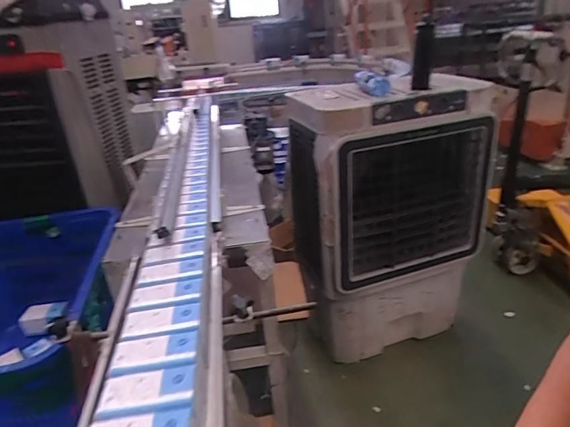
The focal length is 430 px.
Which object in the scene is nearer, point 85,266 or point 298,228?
point 85,266

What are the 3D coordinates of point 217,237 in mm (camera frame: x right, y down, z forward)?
(-158, 56, 1013)

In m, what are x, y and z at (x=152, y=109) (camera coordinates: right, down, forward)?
(-0.710, -0.558, 2.329)

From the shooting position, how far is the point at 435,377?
173.0 cm

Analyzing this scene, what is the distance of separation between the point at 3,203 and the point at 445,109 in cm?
154.4

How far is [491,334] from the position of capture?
189.7cm

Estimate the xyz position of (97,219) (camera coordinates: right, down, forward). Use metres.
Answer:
(-0.583, 0.020, 1.346)

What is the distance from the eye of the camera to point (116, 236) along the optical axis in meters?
1.131

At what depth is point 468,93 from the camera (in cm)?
143.0

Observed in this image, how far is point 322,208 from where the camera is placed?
1522mm

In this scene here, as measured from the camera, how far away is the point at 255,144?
2237mm

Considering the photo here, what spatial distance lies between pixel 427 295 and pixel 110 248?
48.47 inches

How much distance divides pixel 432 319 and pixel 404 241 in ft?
1.550

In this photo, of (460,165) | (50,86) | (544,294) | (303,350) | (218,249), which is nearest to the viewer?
(218,249)

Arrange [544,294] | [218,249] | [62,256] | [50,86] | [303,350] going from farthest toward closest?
[544,294]
[303,350]
[62,256]
[50,86]
[218,249]

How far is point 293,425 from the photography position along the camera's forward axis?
1513mm

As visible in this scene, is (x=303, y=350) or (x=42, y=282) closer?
(x=42, y=282)

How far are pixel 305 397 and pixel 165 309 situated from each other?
1.065m

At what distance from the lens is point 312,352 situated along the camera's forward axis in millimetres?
1758

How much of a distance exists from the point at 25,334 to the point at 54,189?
47.9cm

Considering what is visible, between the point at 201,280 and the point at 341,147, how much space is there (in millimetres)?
719

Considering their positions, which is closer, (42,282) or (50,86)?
(50,86)

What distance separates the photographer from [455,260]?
170.3 centimetres
